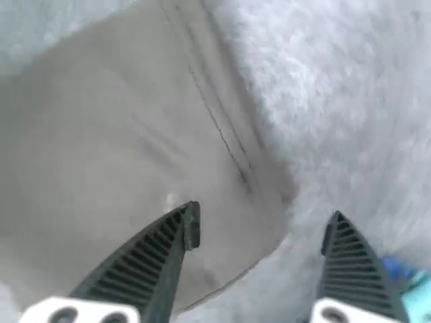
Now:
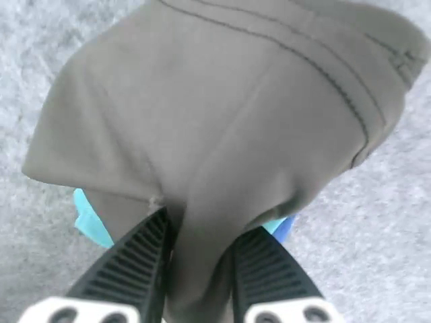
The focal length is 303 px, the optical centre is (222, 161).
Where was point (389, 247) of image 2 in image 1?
out of view
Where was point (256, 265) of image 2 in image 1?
on the gripper
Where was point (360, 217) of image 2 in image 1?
out of view
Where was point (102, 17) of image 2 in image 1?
[308, 235]
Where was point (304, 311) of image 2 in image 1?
on the gripper
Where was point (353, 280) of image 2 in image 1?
out of view
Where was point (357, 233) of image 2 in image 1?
out of view
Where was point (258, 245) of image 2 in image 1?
on the gripper
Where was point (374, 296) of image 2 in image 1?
out of view
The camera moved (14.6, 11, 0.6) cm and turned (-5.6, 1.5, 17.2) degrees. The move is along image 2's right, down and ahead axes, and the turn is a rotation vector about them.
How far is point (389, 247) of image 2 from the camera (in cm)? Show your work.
Same point in image 1: out of view, so can't triangulate
Depth by eye ≈ 31.7 cm
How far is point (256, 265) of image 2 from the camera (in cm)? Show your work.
Same point in image 1: it moves with the camera, so can't triangulate
Depth by eye ≈ 9.5 cm
